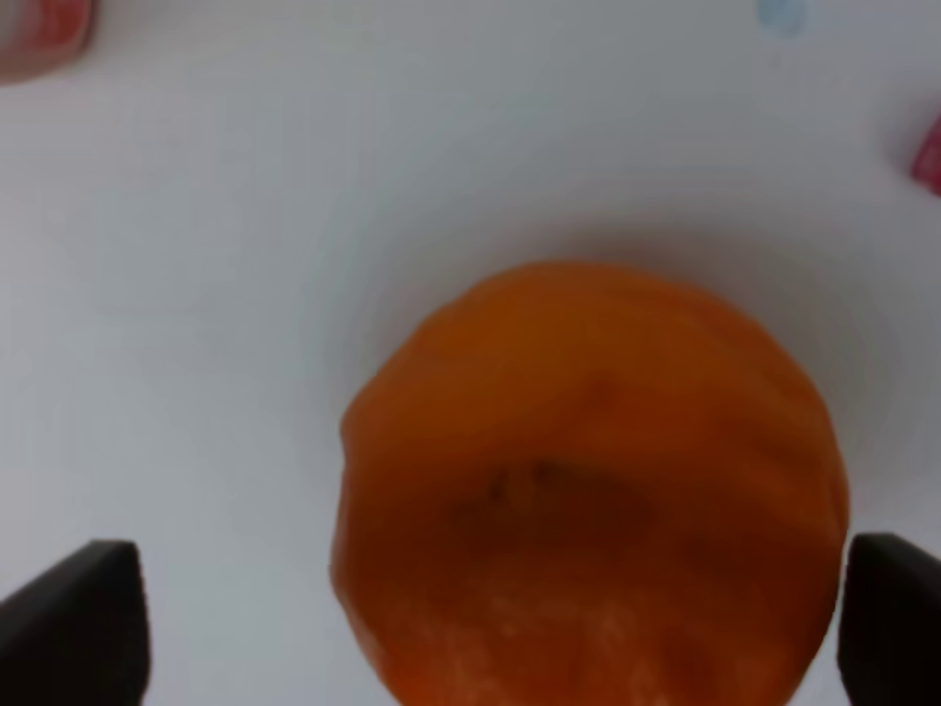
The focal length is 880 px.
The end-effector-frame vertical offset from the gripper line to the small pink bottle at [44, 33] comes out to 68 millimetres up.
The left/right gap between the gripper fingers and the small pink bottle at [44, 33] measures 69 millimetres left.
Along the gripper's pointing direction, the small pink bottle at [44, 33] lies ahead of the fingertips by 47 millimetres.
